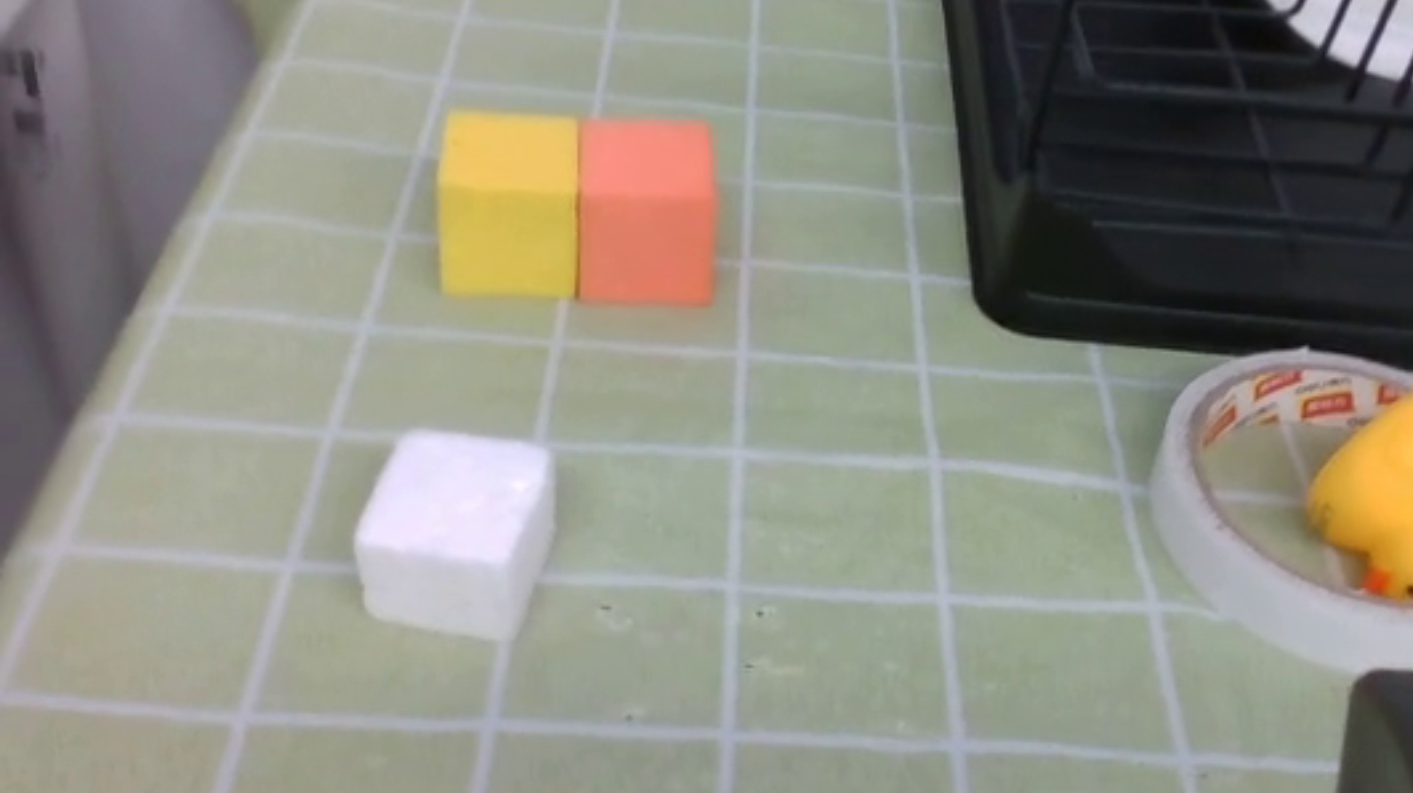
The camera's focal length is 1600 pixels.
**If I put my fingers on the right side of the white block at x=456, y=528, from the camera's view, are they between the white block at x=456, y=528 and the yellow duck?**
yes

**If the image were flipped top to bottom before planning, on which side, right or left, would the yellow duck appear?**
right

